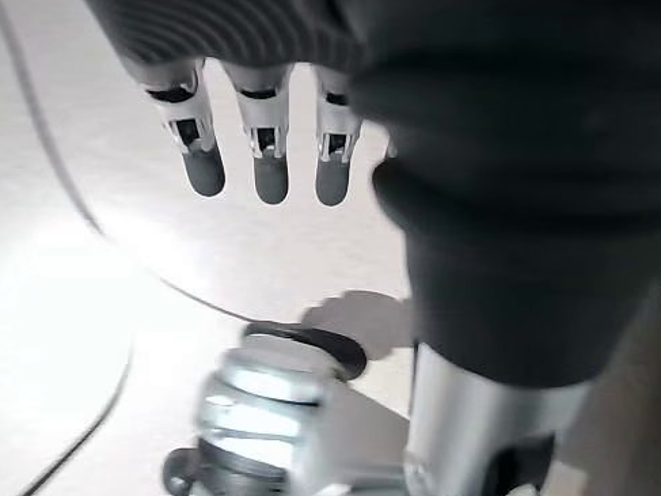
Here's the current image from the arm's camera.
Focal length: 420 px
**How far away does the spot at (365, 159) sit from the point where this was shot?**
about 70 centimetres

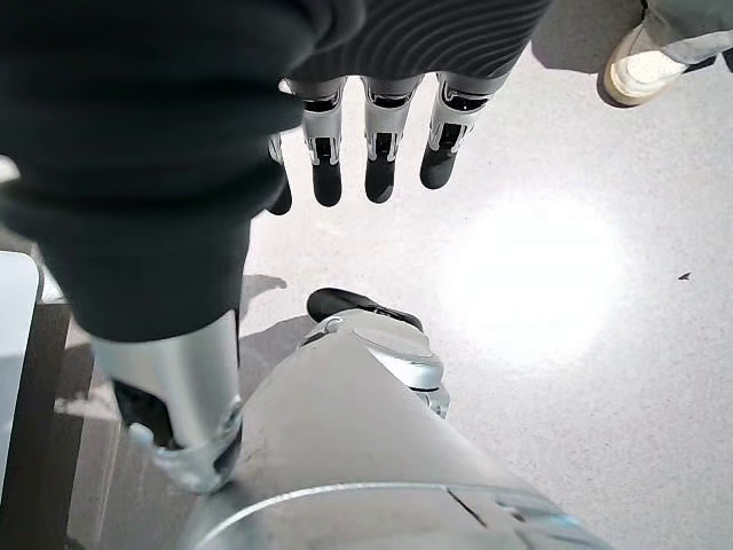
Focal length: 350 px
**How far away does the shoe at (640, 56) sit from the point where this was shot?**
about 50 centimetres

